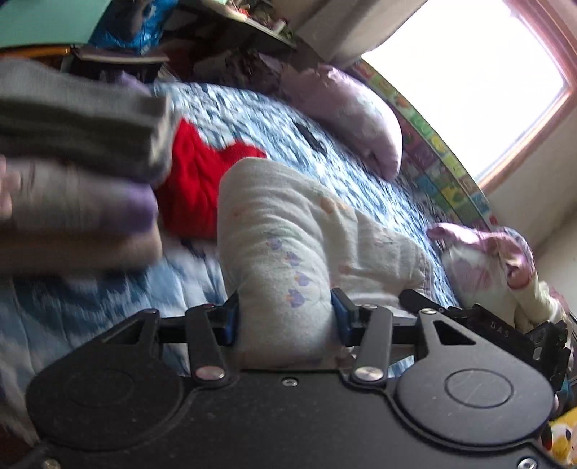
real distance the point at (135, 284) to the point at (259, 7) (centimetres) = 191.5
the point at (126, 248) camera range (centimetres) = 20.8
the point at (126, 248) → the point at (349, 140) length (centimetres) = 113.4
